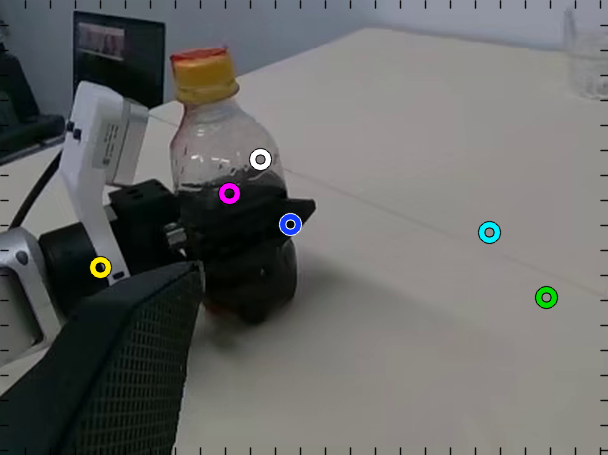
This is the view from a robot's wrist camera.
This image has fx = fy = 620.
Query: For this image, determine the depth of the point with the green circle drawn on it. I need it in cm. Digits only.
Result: 36.3
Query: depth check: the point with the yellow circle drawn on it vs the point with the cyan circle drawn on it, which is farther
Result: point with the cyan circle drawn on it
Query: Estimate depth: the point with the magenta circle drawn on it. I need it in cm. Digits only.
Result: 34.0
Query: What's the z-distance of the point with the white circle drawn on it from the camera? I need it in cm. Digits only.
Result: 35.0
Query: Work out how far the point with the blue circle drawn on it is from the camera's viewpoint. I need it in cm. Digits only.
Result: 36.0
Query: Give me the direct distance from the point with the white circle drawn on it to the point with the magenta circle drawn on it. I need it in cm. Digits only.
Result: 2.8
